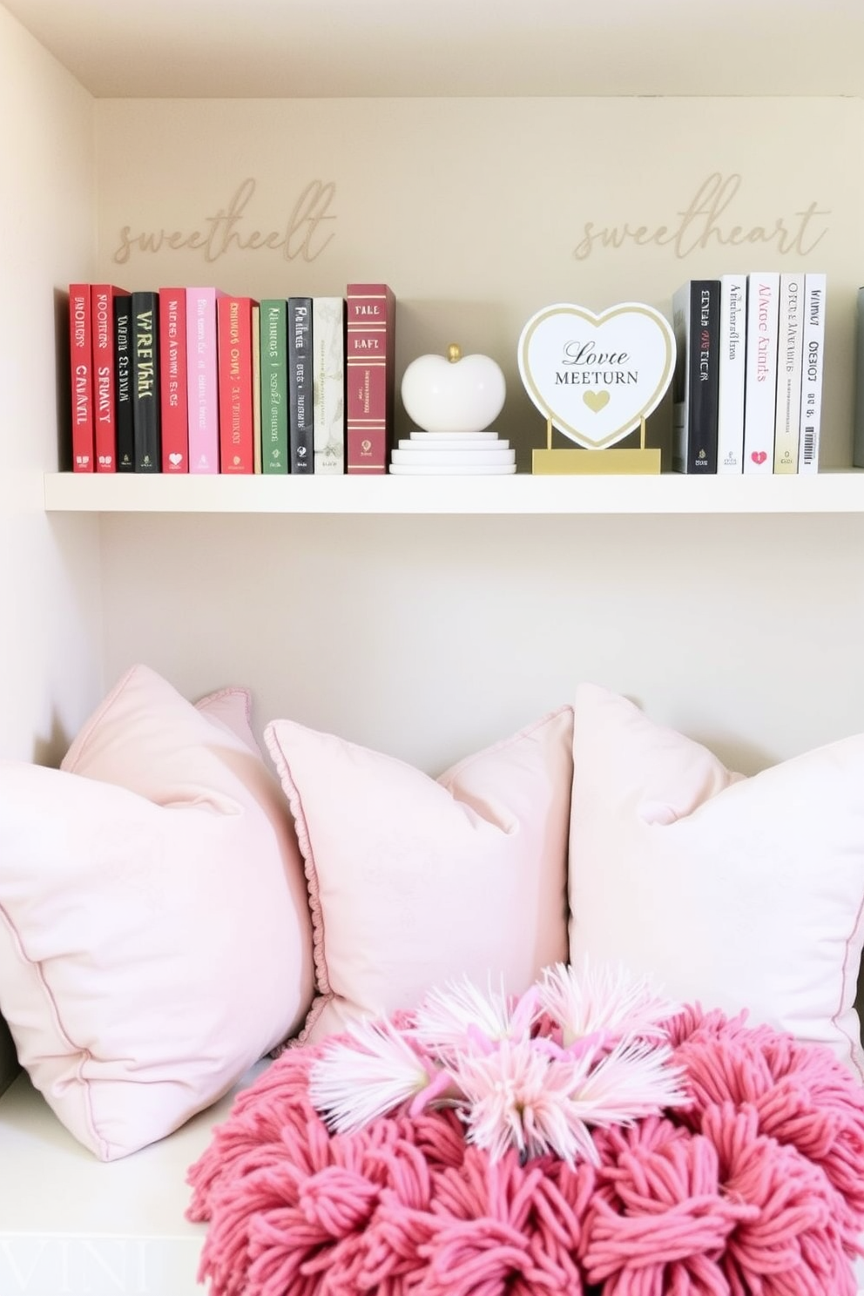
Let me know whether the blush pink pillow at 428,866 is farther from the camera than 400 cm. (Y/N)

N

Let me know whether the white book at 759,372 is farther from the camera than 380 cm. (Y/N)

N

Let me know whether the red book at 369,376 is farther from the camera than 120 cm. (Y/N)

Y

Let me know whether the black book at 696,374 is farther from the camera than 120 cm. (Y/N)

Y

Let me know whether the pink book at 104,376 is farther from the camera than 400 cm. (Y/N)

N

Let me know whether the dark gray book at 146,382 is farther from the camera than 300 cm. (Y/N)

N

